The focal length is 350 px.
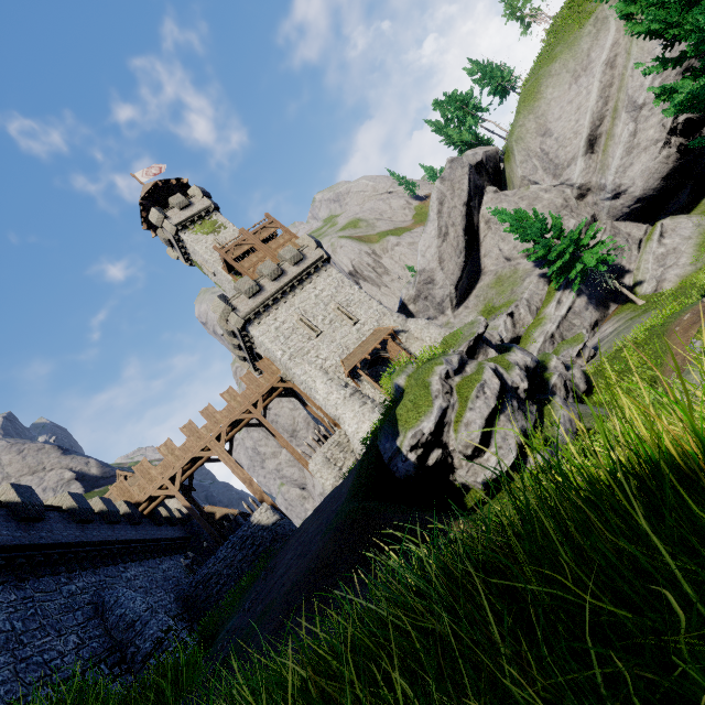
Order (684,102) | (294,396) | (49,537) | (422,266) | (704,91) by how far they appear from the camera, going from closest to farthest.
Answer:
1. (704,91)
2. (684,102)
3. (49,537)
4. (294,396)
5. (422,266)

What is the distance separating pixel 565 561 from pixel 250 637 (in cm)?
1093

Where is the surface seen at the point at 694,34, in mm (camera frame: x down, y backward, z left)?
(-7424, -8234, -7990)

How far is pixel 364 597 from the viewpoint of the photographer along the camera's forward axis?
23.8 feet

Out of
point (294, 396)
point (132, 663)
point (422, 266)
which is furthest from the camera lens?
point (422, 266)

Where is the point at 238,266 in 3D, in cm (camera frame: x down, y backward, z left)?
(-787, -3209, 1038)

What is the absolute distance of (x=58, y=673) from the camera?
11742 mm

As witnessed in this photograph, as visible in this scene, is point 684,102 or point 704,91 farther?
point 684,102

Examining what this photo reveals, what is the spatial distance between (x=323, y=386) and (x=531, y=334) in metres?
17.8

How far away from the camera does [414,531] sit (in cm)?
994

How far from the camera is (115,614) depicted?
51.3 feet

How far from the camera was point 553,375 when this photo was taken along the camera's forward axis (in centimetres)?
1781

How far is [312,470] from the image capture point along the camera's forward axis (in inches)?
1067

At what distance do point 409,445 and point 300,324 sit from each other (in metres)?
19.5

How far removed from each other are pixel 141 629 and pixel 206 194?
38791mm

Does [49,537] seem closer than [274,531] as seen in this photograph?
Yes

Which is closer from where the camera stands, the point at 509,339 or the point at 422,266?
the point at 509,339

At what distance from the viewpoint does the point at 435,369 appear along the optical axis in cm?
1412

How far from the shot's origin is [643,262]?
29.6 meters

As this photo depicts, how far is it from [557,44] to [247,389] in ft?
146

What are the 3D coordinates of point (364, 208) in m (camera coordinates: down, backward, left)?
(-30.33, -74.38, -2.44)

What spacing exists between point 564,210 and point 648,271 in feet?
28.1

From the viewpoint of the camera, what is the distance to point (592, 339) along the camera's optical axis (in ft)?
93.1
